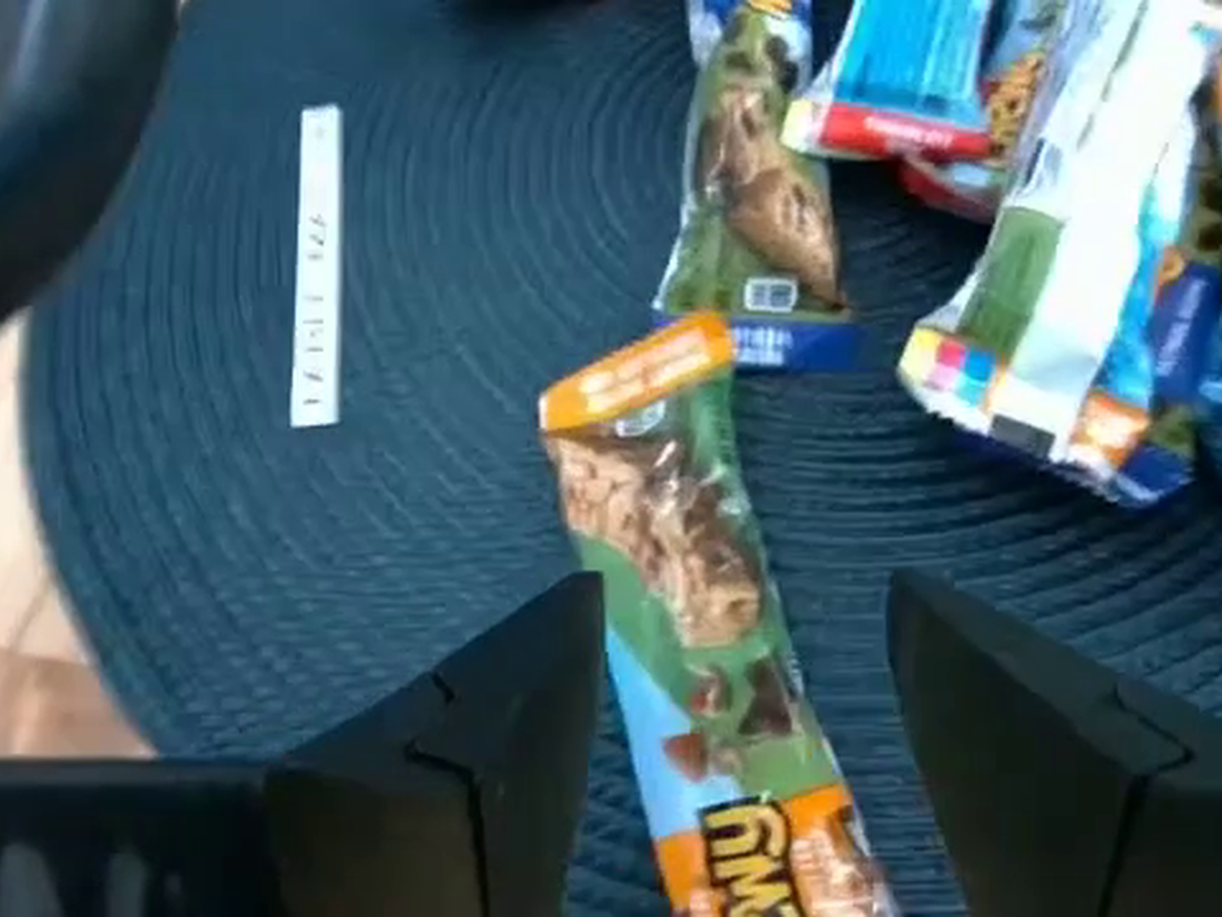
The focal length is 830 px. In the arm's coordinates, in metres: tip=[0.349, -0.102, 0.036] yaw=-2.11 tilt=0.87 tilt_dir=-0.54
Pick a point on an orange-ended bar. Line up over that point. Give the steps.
Orange-ended bar: at (696, 640)
Where the gripper would land: (741, 657)
Error right in the picture ≈ -0.007 m
Error up in the picture ≈ 0.003 m
Picture right, in the arm's axes = (cos(yaw), sin(yaw)) = (cos(-2.11), sin(-2.11)) = (-0.513, -0.858)
Picture up, in the arm's axes = (-sin(yaw), cos(yaw)) = (0.858, -0.513)
Move = error right × picture right + error up × picture up = -0.007 × (-0.513, -0.858) + 0.003 × (0.858, -0.513) = (0.006, 0.004) m
Goal = tip + move = (0.349, -0.102) + (0.006, 0.004) = (0.355, -0.098) m
Distance to move = √(0.006² + 0.004²) = 0.007 m
Lined up to begin with (within 0.02 m)? 0.007 < 0.02, so yes
